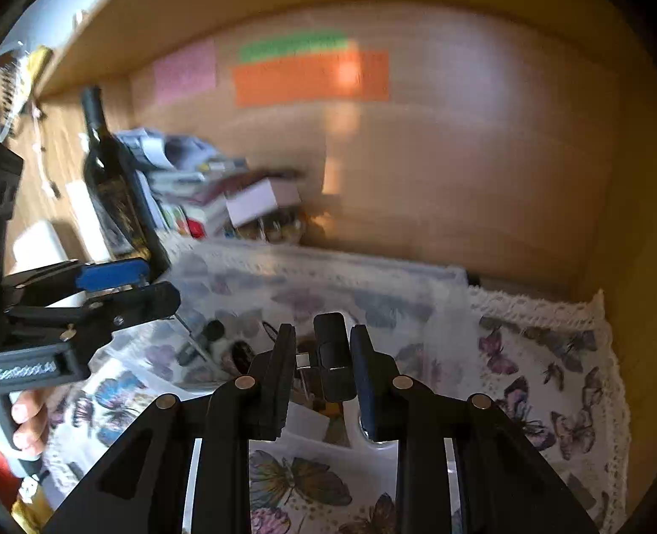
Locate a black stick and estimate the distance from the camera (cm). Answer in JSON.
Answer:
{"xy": [334, 357], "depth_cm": 11.9}

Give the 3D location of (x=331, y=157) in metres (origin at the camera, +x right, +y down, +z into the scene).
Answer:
(0.004, -0.136, 0.305)

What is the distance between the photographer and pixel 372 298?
279 mm

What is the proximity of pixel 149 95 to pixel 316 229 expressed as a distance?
39.9 cm

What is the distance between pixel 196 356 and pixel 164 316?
0.396 ft

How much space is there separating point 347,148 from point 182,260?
0.263 meters

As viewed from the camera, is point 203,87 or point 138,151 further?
point 203,87

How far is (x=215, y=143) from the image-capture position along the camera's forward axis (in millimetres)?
339

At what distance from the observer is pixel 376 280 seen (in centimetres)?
29.2

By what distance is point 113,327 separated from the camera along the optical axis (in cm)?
8.4

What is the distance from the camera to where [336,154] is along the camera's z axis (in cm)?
30.1

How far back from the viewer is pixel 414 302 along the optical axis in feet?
0.889

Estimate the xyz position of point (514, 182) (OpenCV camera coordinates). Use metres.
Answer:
(0.219, -0.100, 0.239)

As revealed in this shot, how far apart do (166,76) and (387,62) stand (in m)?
0.347

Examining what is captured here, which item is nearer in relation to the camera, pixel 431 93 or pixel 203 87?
pixel 431 93

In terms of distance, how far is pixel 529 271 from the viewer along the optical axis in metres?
0.287

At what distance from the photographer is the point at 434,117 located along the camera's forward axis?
0.236 metres
